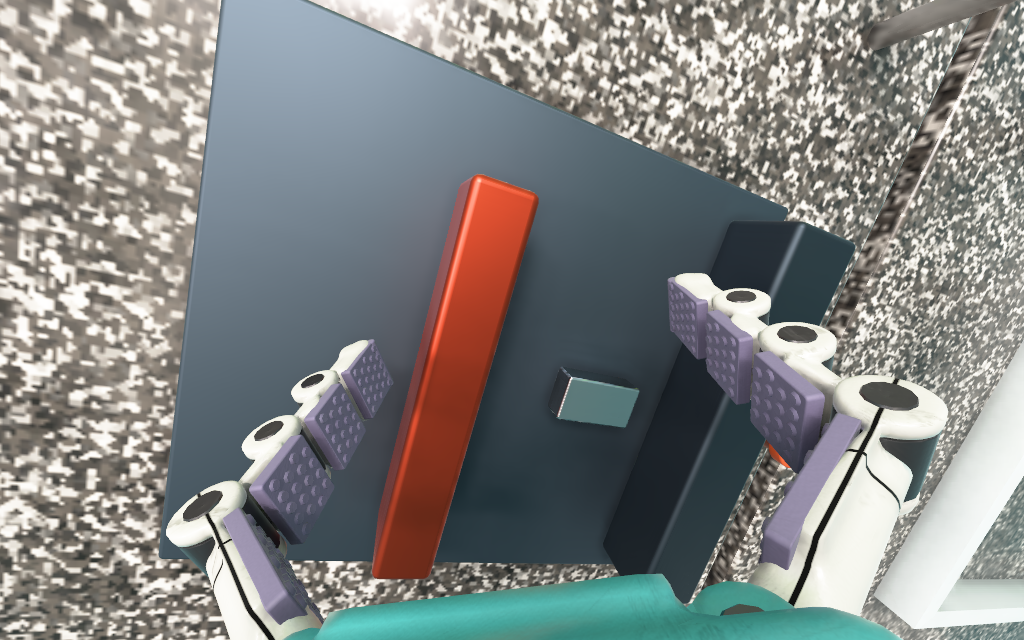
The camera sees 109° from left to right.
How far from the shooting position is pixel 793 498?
0.057 m

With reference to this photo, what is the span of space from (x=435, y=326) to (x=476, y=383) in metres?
0.032

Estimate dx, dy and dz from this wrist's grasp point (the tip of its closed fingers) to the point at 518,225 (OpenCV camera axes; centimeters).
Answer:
(-0.1, -4.5, 0.4)

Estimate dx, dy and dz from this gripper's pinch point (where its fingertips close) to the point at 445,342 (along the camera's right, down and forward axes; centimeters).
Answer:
(-3.2, 0.4, 1.0)

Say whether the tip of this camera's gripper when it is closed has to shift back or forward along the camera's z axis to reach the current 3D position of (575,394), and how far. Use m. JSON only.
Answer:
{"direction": "forward", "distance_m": 0.069}

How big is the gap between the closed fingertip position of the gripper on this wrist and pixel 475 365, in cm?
2.9

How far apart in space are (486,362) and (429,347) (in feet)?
0.085

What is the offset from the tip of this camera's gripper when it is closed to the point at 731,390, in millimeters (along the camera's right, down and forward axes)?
(59, 14, -45)

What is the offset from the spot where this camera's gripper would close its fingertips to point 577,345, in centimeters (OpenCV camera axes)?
(3.7, 1.0, 8.1)

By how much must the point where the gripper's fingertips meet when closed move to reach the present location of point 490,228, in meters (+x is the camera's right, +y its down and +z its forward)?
(-0.012, -0.043, 0.002)

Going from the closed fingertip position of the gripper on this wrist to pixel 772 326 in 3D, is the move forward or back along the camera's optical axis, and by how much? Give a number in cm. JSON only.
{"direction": "back", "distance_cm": 5.5}

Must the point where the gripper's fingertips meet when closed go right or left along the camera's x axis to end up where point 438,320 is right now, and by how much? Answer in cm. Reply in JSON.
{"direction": "left", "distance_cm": 3.5}

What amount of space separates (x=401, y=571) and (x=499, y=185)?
19.0 cm

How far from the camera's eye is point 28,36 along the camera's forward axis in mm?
156

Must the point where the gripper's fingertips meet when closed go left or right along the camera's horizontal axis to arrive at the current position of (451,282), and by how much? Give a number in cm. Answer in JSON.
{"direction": "left", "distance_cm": 2.8}

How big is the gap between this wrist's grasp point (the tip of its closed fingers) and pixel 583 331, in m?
0.090

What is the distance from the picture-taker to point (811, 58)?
0.246m

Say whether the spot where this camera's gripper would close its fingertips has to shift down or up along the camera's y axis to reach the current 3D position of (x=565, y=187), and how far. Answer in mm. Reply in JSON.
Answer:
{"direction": "up", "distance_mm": 78}

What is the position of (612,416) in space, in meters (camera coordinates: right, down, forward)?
(0.062, 0.060, 0.230)

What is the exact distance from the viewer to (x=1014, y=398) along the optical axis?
40.7cm
